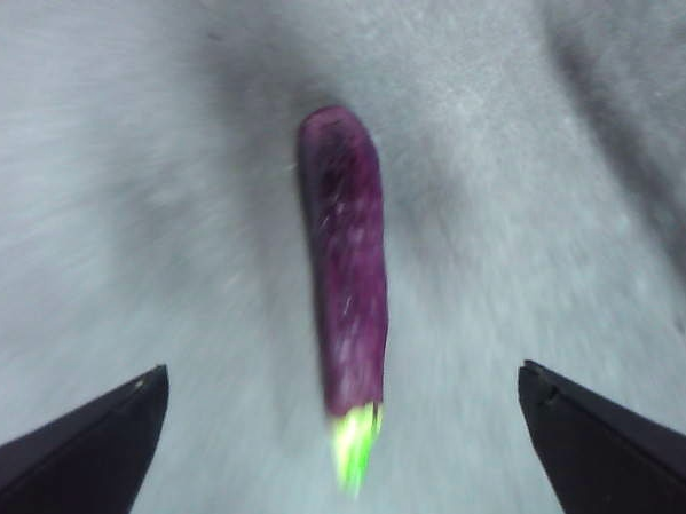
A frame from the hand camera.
(1) Check the distance from my fingertips to the eggplant. Measure in cm. Reply in plain English.
Solution: Around 12.1 centimetres to the eggplant.
